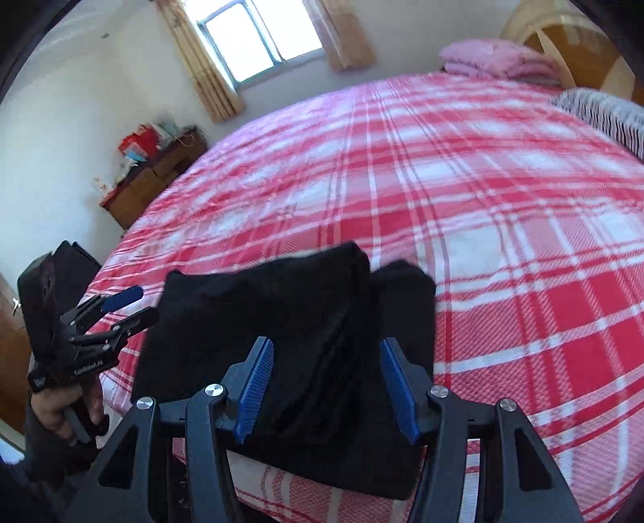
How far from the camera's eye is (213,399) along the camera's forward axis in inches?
2.67

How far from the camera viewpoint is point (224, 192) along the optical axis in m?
0.497

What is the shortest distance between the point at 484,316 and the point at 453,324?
0.021 m

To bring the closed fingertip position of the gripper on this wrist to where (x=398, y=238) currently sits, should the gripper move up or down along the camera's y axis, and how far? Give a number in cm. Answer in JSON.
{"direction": "up", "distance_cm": 7.0}

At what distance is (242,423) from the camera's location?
6.4 centimetres

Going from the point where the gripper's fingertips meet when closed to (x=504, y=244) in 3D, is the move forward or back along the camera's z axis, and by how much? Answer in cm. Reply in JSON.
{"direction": "forward", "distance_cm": 2.1}

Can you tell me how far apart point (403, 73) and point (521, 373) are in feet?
7.728

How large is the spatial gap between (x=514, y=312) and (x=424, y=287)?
64mm

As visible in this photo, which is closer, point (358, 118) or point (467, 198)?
point (467, 198)

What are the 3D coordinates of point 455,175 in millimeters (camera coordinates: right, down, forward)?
(154, -119, 244)

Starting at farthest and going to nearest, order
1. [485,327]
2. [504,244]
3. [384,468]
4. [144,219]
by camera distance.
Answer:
[144,219]
[504,244]
[485,327]
[384,468]

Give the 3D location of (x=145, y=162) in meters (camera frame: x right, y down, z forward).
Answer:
(-1.622, -1.037, 1.622)

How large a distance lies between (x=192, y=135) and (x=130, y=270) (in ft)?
7.912

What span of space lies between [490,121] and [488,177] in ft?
0.866

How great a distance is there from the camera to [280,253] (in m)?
0.268

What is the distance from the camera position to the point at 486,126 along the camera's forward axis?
319mm

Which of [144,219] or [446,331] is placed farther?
[144,219]

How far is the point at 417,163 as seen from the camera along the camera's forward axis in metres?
0.295

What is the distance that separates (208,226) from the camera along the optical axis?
409 mm

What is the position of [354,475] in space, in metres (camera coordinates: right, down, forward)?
(0.016, 0.102, 0.095)

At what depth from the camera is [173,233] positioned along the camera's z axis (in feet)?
1.522

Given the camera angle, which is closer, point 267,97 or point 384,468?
point 384,468

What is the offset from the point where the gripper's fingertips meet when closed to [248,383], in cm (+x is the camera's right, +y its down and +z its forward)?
(-2.9, 0.2, -4.9)

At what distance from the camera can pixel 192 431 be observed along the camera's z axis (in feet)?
0.171

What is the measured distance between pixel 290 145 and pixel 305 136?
0.047m

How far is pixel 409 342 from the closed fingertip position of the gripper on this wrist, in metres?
0.048

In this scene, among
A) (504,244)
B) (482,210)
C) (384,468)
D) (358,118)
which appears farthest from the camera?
(358,118)
